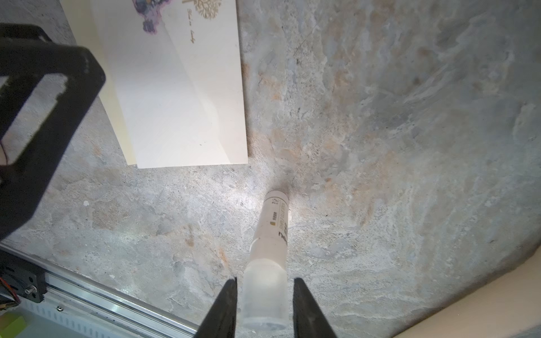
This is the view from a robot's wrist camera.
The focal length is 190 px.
(1) In the tool frame, what's the up-or-down component of the offset to the metal rail at (x=88, y=295) from the tool axis?
[a] down: 19.3cm [b] up: 19.3cm
Solution: a
(2) Quick sanity check: is the white glue stick at (x=271, y=234) closer than 2cm to the end effector tips?
[a] Yes [b] No
Solution: b
(3) The metal rail at (x=88, y=295), relative to the gripper: left side or right side?
[a] left [b] right
Solution: a
(4) how far forward along the approach axis is the metal rail at (x=88, y=295) relative to the finger tips
[a] 13.2cm [b] 36.9cm [c] 22.1cm [d] 7.9cm
Solution: a
